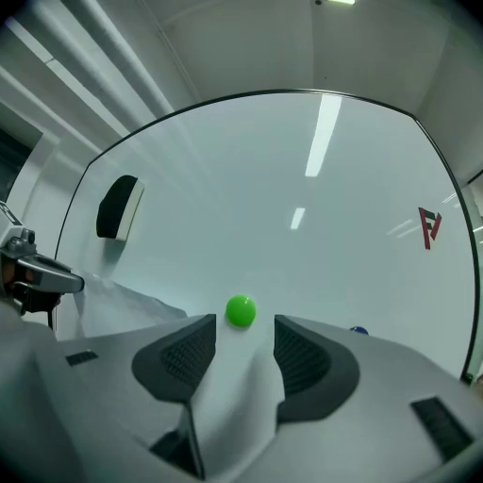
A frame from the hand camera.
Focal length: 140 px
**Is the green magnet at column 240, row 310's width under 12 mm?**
No.

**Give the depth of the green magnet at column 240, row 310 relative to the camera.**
Approx. 5.1 in.

